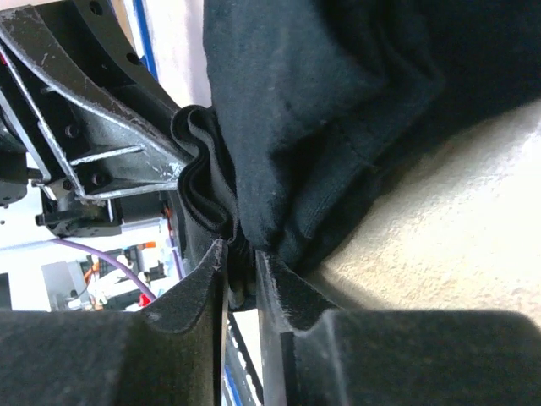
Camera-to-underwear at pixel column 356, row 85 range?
69 mm.
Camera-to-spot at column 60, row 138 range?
189 mm.
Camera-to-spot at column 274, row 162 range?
103 mm.
